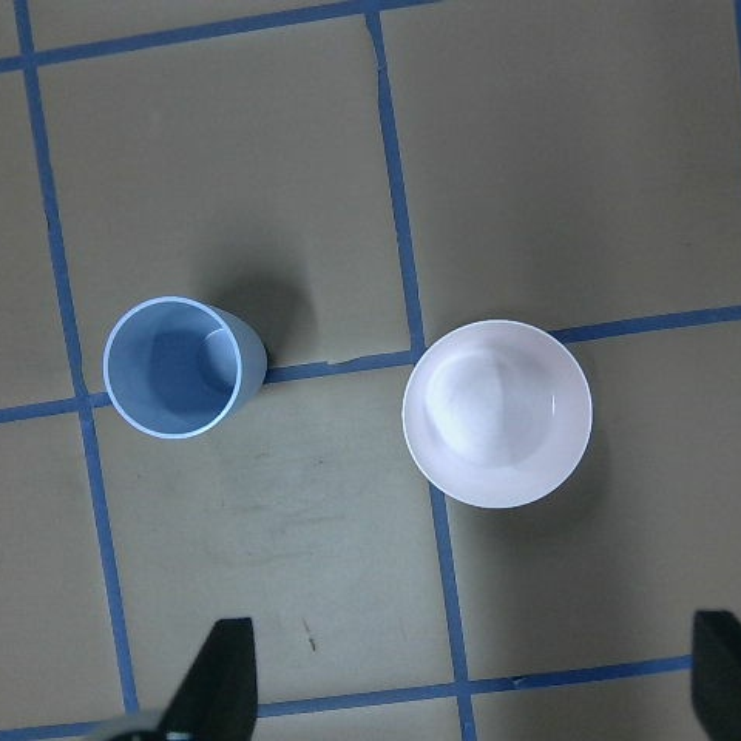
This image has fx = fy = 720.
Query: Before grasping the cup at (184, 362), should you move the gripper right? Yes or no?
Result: no
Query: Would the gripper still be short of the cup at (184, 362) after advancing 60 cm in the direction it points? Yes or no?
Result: no
